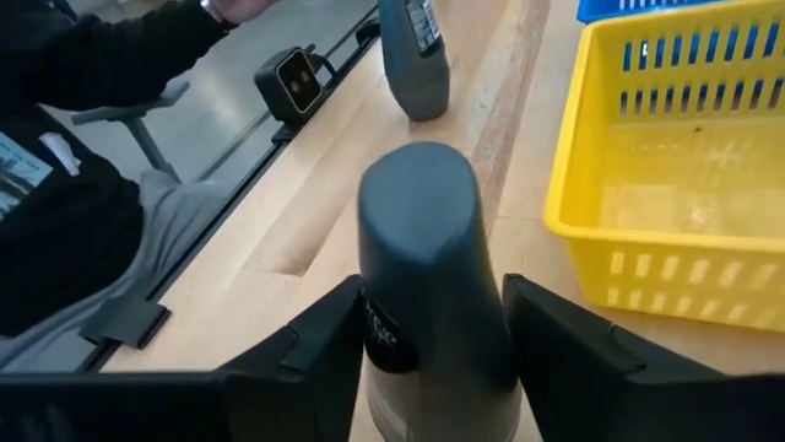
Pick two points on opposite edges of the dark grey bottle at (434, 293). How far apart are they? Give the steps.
Physical size ≈ 2.6 cm
Opposite edges: (364, 297), (497, 290)
Size in pixels = √((497 − 364)² + (297 − 290)²) = 133 px
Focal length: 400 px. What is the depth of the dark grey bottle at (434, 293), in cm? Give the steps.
Depth = focal length × physical size ÷ size in pixels = 400 × 2.6 ÷ 133 = 7.8 cm
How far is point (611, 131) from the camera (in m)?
0.214
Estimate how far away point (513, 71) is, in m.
0.278
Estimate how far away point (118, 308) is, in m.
0.221
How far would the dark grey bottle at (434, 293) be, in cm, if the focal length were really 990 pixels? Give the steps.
Depth = focal length × physical size ÷ size in pixels = 990 × 2.6 ÷ 133 = 19.4 cm
